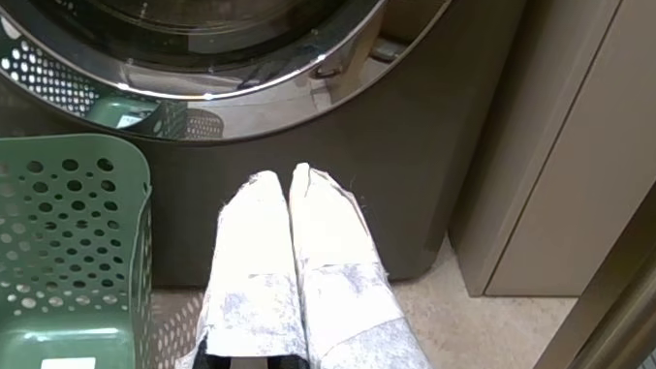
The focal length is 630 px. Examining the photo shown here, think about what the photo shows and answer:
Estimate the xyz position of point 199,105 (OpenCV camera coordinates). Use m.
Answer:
(-0.132, -0.082, 0.635)

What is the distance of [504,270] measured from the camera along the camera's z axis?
35.23 inches

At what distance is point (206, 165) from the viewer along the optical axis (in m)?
0.720

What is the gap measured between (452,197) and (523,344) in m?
0.236

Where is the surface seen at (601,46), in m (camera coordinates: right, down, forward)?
(0.260, -0.133, 0.658)

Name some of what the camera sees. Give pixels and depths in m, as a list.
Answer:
- beige wall panel (584, 54): 0.665 m

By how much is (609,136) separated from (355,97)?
0.953ft

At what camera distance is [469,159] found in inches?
31.47

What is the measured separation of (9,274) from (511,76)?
64.9 cm

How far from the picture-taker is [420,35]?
62.5 centimetres

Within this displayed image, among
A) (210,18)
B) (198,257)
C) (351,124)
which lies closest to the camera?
(210,18)

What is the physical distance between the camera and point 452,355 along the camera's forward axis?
869 mm

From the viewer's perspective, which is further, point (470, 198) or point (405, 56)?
point (470, 198)

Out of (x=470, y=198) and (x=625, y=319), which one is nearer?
(x=625, y=319)

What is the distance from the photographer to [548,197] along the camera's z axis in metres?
0.800

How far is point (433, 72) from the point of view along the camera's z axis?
68.3 cm

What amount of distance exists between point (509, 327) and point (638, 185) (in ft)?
0.827

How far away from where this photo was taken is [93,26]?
0.586m
